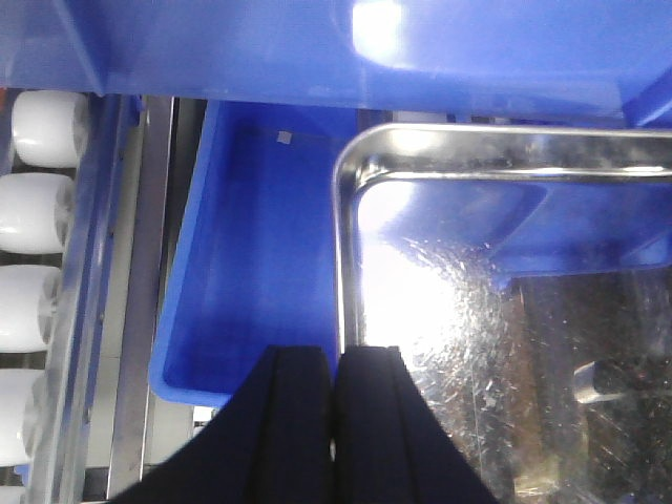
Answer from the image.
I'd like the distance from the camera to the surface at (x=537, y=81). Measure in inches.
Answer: 9.0 inches.
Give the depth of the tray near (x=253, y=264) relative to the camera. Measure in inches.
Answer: 27.7 inches.
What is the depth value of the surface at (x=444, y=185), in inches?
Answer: 9.1 inches.
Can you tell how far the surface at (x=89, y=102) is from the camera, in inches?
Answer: 9.0 inches.
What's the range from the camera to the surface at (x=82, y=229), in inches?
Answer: 8.2 inches.
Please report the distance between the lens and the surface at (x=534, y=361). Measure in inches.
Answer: 8.7 inches.
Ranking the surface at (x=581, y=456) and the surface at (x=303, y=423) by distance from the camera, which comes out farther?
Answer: The surface at (x=581, y=456).
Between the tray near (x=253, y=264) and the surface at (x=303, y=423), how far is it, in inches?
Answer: 24.5 inches.
